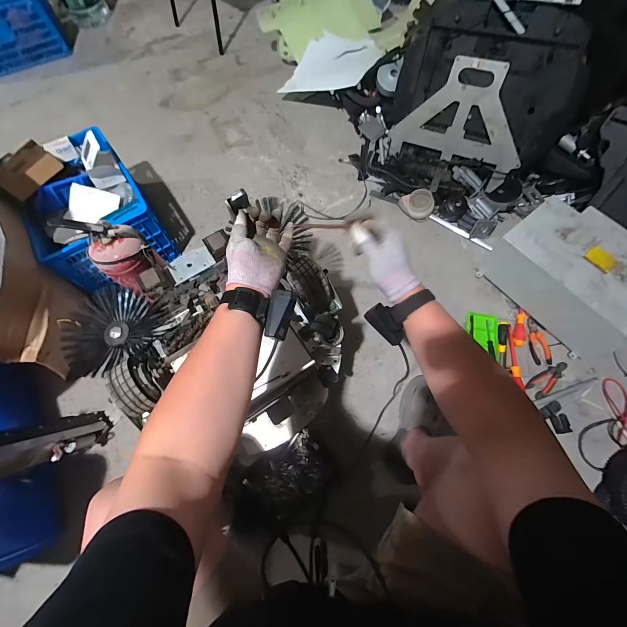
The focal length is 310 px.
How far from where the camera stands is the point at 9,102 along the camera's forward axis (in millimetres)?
1556

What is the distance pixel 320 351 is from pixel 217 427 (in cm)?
47.5

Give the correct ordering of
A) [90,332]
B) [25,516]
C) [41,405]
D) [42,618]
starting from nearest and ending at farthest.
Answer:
[42,618] < [90,332] < [25,516] < [41,405]

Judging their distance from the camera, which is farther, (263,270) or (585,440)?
(585,440)

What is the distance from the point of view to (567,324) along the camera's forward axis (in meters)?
0.934

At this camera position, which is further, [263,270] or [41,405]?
[41,405]

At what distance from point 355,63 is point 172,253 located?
1.294 meters

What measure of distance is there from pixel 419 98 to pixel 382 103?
0.695ft

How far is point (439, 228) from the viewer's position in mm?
1168

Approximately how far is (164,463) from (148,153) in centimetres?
153.2

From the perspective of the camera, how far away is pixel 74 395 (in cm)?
101.0

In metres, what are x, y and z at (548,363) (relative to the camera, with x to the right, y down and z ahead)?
(0.753, 0.159, 0.984)

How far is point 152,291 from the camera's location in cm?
77.0

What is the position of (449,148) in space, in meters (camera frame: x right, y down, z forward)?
(0.507, -0.617, 1.148)

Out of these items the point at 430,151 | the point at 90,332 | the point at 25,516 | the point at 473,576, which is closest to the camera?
the point at 473,576

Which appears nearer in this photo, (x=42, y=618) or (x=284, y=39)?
(x=42, y=618)

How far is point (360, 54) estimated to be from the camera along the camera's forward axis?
150.7cm

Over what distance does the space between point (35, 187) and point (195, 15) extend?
153.2 centimetres

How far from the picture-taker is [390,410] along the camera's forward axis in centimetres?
96.4

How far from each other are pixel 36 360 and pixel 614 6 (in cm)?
184.4

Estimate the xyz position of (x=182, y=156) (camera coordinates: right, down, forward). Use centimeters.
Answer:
(-59.3, -71.0, 138.9)

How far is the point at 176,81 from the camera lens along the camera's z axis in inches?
61.96

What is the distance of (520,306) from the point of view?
3.361 ft
